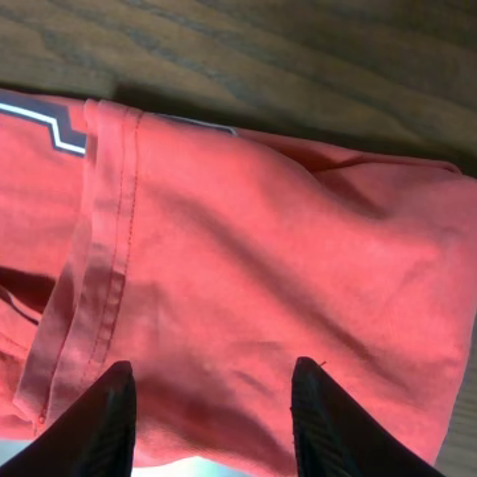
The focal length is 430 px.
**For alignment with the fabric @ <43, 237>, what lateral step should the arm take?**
left by 8.2 cm

